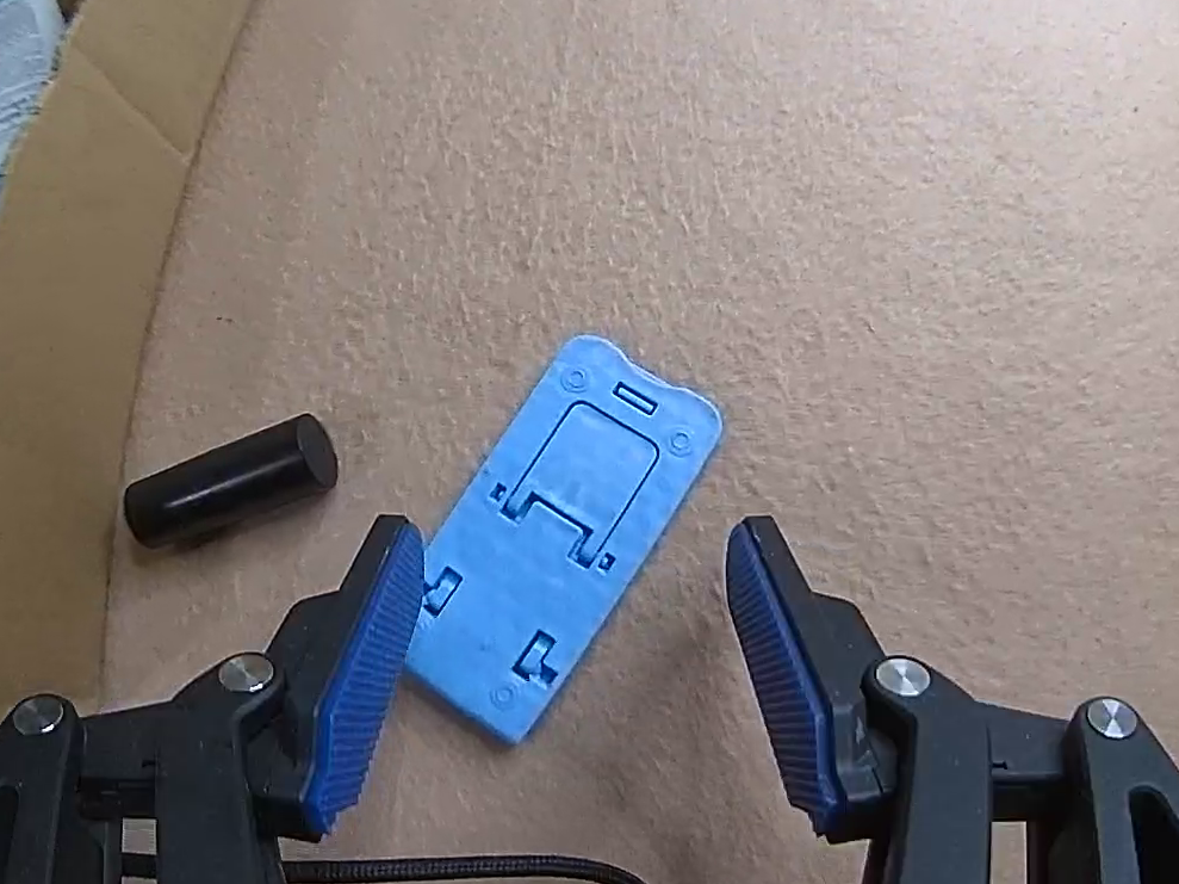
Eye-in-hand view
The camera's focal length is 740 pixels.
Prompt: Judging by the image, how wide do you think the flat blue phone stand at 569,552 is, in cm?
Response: Best guess: 3.7 centimeters.

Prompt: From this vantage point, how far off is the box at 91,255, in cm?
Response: Its depth is about 14.3 centimeters.

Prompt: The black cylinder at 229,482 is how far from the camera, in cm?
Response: That's 14.1 centimeters.

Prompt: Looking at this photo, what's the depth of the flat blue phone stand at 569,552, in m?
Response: The depth is 0.135 meters.

